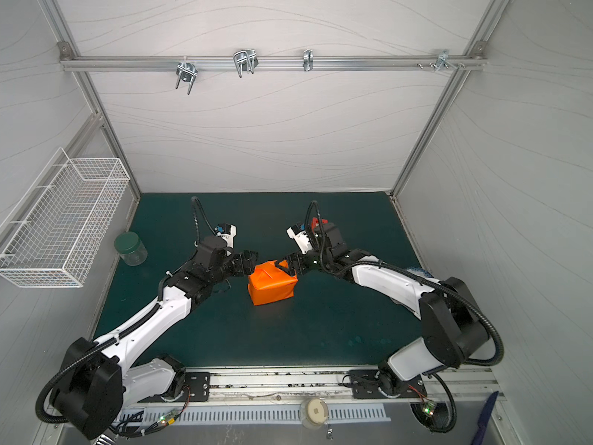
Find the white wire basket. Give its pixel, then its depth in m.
(53, 235), 0.700 m
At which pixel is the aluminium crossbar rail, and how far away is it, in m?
(460, 63), 0.816 m
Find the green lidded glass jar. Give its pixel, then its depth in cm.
(133, 251), 94.0 cm
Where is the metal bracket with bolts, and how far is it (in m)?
(443, 61), 0.786 m
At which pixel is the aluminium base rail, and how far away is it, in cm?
(296, 386), 76.5 cm
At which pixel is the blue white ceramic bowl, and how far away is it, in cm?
(417, 271), 93.9 cm
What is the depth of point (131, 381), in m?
0.506
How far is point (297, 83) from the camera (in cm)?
89.3
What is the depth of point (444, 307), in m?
0.456
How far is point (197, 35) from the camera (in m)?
0.794
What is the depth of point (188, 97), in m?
0.929
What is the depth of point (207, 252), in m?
0.612
